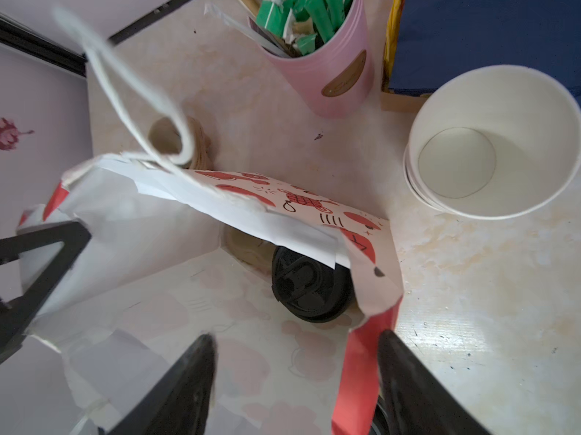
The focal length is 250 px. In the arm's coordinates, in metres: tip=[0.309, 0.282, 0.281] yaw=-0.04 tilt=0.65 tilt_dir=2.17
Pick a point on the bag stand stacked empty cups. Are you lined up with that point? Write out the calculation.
Bag stand stacked empty cups: pixel (494, 144)
Spot straight below the gripper: (372, 250)
Gap right in the image: about 0.114 m
Gap up in the image: about 0.103 m
Image right, in the arm's axes = (cos(yaw), sin(yaw)) = (cos(-0.04), sin(-0.04)) = (0.999, -0.040)
Image up, in the arm's axes = (-sin(yaw), cos(yaw)) = (0.040, 0.999)
Move = gap right * image right + gap up * image up = 0.114 * (0.999, -0.040) + 0.103 * (0.040, 0.999) = (0.118, 0.098) m
New position = tip + move = (0.309, 0.282) + (0.118, 0.098) = (0.427, 0.380) m
Length of the move = sqrt(0.118^2 + 0.098^2) = 0.153 m
Lined up (within 0.02 m)? 0.153 >= 0.02, so no
